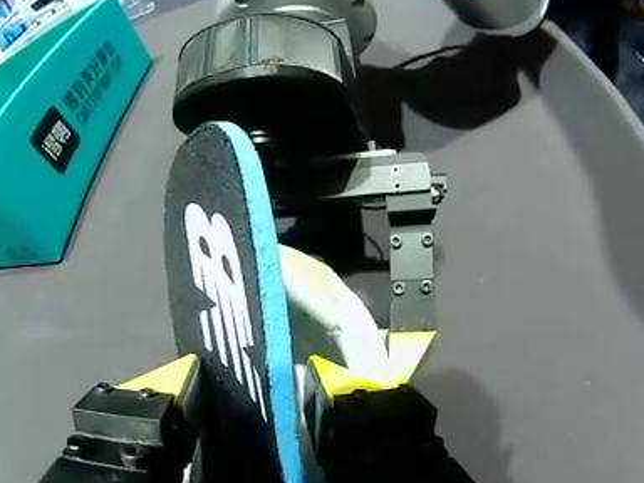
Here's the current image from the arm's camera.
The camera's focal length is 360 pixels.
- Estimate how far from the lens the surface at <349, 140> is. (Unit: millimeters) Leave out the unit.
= 141
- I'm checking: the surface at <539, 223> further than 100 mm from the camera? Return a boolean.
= true
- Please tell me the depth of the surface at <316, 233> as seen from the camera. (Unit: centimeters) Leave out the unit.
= 24.7
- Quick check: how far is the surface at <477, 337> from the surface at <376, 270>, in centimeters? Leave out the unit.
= 7.8
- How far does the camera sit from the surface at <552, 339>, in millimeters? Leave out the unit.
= 179
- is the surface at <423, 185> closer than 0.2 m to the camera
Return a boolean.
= true
